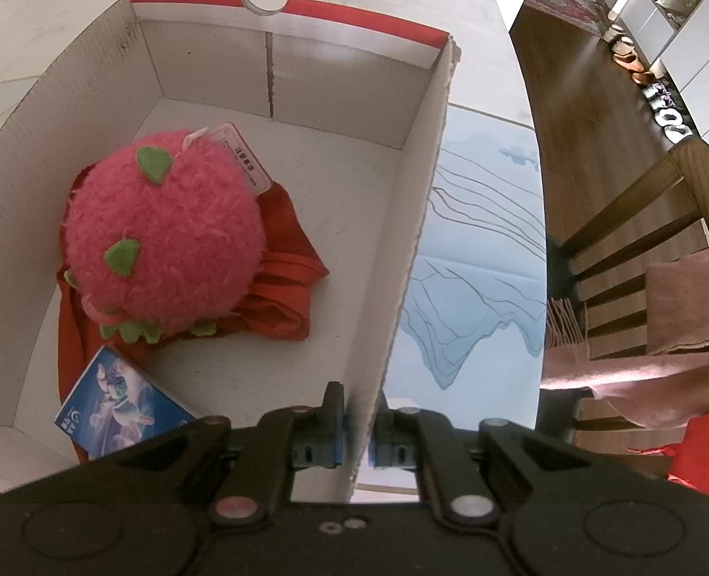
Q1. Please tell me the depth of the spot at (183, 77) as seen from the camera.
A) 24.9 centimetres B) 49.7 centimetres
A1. A) 24.9 centimetres

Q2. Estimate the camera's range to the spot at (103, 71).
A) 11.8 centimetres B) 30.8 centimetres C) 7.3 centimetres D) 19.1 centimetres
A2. D) 19.1 centimetres

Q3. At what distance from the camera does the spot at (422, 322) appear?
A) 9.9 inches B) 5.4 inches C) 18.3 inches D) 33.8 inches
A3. A) 9.9 inches

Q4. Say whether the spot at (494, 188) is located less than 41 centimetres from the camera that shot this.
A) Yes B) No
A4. A) Yes

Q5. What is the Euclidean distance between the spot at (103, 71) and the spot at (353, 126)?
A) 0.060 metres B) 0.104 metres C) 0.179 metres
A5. C) 0.179 metres

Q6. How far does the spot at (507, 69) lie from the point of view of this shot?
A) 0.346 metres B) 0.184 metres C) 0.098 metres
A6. A) 0.346 metres

